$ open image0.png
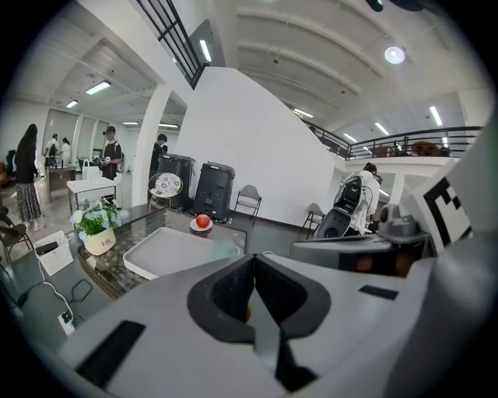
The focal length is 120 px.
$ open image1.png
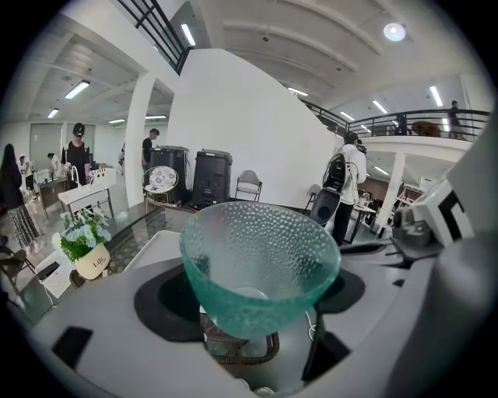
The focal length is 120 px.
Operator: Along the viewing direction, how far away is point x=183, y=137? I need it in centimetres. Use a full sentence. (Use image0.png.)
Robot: The distance from the camera to point x=183, y=137 is 232 centimeters.
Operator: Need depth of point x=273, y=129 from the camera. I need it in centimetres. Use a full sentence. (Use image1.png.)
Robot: Along the camera's viewing axis, point x=273, y=129 is 224 centimeters out.
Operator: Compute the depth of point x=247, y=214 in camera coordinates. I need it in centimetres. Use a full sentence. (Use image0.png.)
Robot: Seen from the camera, point x=247, y=214 lies at a depth of 270 centimeters.
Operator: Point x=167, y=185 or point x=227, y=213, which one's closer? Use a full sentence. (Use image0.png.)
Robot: For point x=227, y=213 versus point x=167, y=185, closer to the camera is point x=167, y=185.
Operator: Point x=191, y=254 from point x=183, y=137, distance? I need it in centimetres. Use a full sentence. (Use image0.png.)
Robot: Point x=183, y=137 lies at a distance from point x=191, y=254 of about 284 centimeters.
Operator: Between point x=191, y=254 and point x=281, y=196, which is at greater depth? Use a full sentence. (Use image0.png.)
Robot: Out of point x=191, y=254 and point x=281, y=196, the one further from the camera is point x=281, y=196.
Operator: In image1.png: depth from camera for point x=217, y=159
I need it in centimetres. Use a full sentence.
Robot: Point x=217, y=159 lies at roughly 165 centimeters from the camera.
